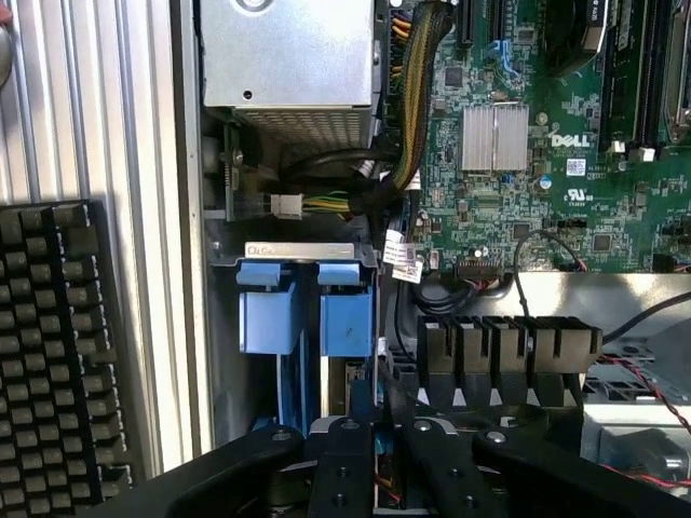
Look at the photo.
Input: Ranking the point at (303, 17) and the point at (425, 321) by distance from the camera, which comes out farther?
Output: The point at (425, 321) is further away.
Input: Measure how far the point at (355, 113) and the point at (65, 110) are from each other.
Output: Approximately 11.1 in.
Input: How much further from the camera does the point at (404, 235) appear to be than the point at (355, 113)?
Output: Roughly 3.5 in.
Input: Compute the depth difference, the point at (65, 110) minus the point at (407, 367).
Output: The point at (65, 110) is 2.5 in farther back.
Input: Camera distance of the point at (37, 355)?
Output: Looks like 12.5 in.
